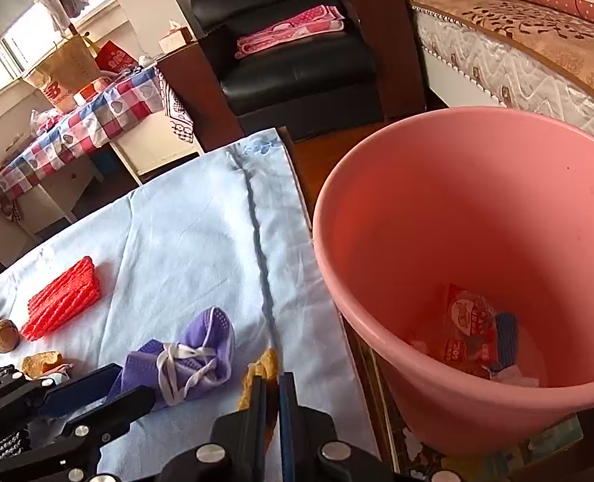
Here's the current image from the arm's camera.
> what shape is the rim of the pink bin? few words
round, circular
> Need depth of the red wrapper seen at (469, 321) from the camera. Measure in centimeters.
The depth is 31.4 centimeters.
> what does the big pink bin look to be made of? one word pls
Plastic
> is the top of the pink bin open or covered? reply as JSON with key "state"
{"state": "open"}
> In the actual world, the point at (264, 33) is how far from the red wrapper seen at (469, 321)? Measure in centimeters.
roughly 146.6 centimeters
